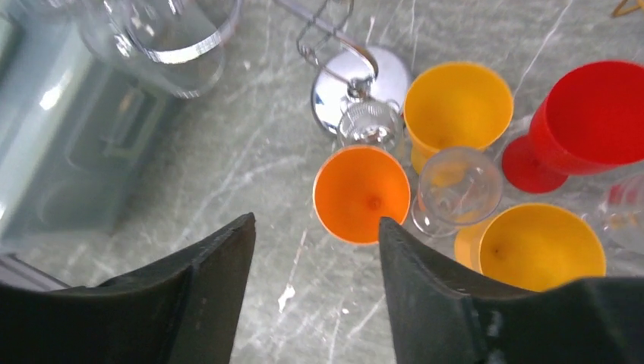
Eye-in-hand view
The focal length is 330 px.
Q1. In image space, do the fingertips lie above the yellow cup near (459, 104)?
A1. no

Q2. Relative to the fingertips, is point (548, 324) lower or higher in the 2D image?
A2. lower

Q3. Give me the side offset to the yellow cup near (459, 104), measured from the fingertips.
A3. 0.134 m to the right

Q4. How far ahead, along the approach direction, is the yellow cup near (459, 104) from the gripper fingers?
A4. 0.182 m

